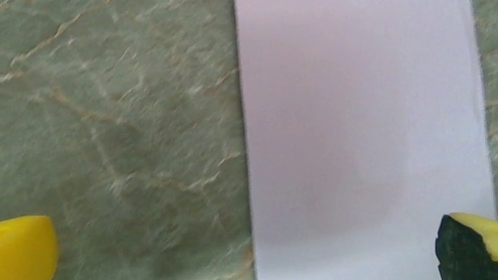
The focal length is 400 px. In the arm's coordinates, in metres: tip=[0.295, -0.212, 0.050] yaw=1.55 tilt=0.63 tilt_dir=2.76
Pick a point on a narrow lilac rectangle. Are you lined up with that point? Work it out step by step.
Narrow lilac rectangle: pixel (360, 138)
Going straight down, the gripper lands at: (210, 208)
Error right in the image ≈ 0.057 m
Error up in the image ≈ 0.022 m
Image right, in the arm's axes = (cos(yaw), sin(yaw)) = (cos(1.55), sin(1.55)) = (0.021, 1.000)
Image up, in the arm's axes = (-sin(yaw), cos(yaw)) = (-1.000, 0.021)
Move = error right · image right + error up · image up = 0.057 · (0.021, 1.000) + 0.022 · (-1.000, 0.021) = (-0.021, 0.057) m
Target = tip + move = (0.295, -0.212) + (-0.021, 0.057) = (0.274, -0.155) m
Length of the move = √((-0.021)² + 0.057²) = 0.061 m
Lined up (within 0.02 m)? 0.061 ≥ 0.02, so no
